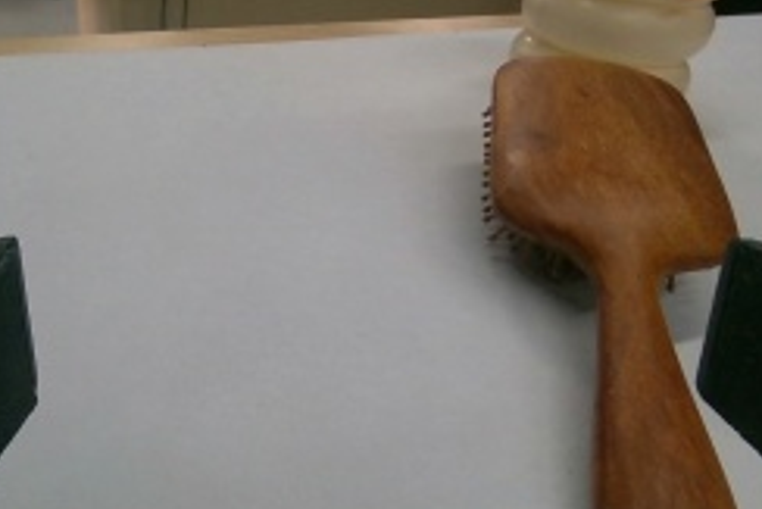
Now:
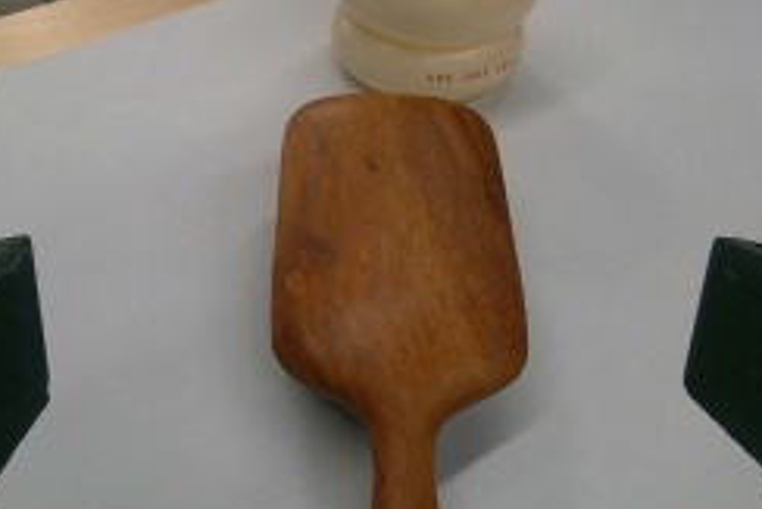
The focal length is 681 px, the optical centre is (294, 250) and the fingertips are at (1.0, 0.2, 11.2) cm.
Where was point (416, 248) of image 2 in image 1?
[631, 147]
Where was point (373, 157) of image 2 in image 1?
[584, 88]
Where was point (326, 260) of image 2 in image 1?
[547, 145]
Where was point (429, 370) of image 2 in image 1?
[652, 225]
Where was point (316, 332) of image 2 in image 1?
[542, 188]
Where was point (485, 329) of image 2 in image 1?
[701, 210]
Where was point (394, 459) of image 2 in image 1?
[622, 282]
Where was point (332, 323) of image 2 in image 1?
[558, 182]
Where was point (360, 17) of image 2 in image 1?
[545, 34]
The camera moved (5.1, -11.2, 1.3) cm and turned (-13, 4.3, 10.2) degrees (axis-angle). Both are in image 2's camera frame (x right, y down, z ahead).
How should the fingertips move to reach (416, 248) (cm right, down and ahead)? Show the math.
In image 1: (631, 147)
Lens distortion: small
Without the rotation = (631, 147) rotated by (13, -4.3, -10.2) degrees = (553, -70)
Shift in y = -70 - 248 = -318 px
Pixels from centre = -70 - 250 = -320 px
Depth = (focal length × move down - pixels from centre × move ahead) / shift = (681 × (-11.2) - (-320) × 1.3) / (-318) = (-7627.2 - (-416)) / (-318) = -7211.2 / (-318) = 22.7 cm
Right of the camera = (x - centre x) × depth / focal length = (416 - 294) × 22.7 / 681 = 4.1 cm
Down from the camera = (y - centre y) × depth / focal length = (248 - 250) × 22.7 / 681 = -0.1 cm
From the fingertips = (right, down, depth) - fingertips = (4.1, -0.1, 22.7) - (1.0, 0.2, 11.2) = (3.1, -0.3, 11.5) cm
Would the fingertips close on that exact spot? no
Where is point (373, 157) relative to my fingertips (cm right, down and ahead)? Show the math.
In image 1: (584, 88)
Lens distortion: small
Without the rotation = (584, 88) rotated by (13, -4.3, -10.2) degrees = (500, -129)
Shift in y = -129 - 157 = -286 px
Pixels from centre = -129 - 250 = -379 px
Depth = (focal length × move down - pixels from centre × move ahead) / shift = (681 × (-11.2) - (-379) × 1.3) / (-286) = (-7627.2 - (-492.7)) / (-286) = -7134.5 / (-286) = 24.9 cm
Right of the camera = (x - centre x) × depth / focal length = (373 - 294) × 24.9 / 681 = 2.9 cm
Down from the camera = (y - centre y) × depth / focal length = (157 - 250) × 24.9 / 681 = -3.4 cm
From the fingertips = (right, down, depth) - fingertips = (2.9, -3.4, 24.9) - (1.0, 0.2, 11.2) = (1.9, -3.6, 13.7) cm
Would the fingertips close on that exact spot? no
